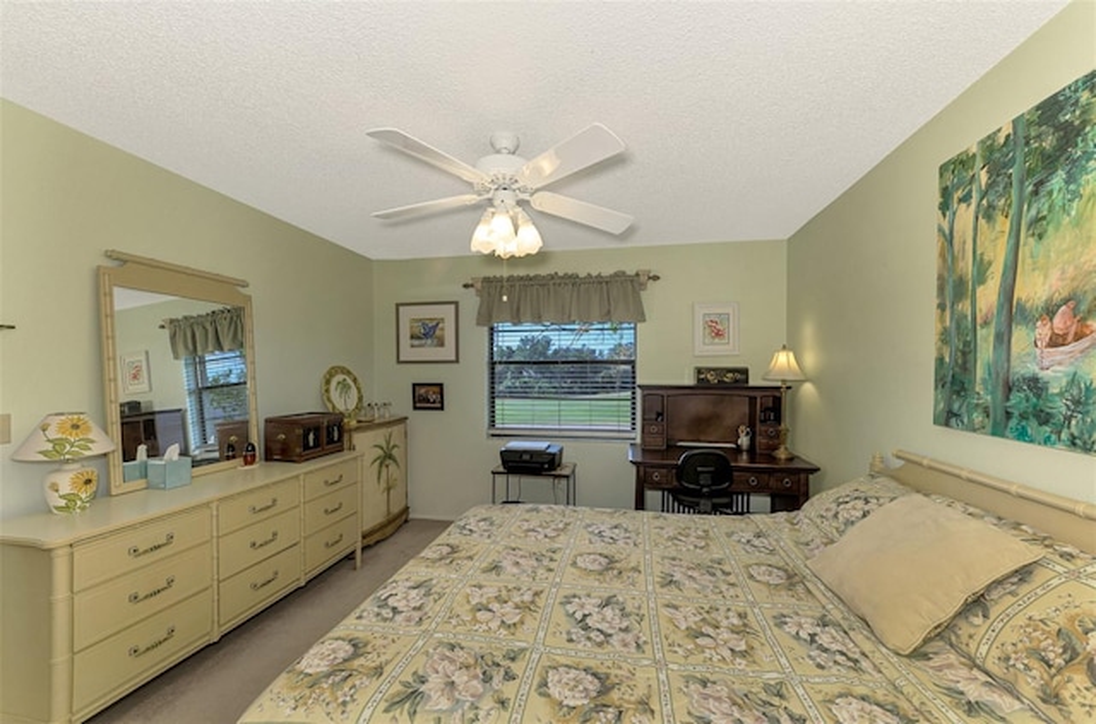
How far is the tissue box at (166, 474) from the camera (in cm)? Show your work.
Edges: (146, 472), (191, 472)
Physical size ~ 22.9 cm
Size in pixels = 191 - 146 = 45 px
Focal length ~ 440 px
Distance from the camera = focal length * physical size / size in pixels = 440 * 22.9 / 45 = 223.9 cm
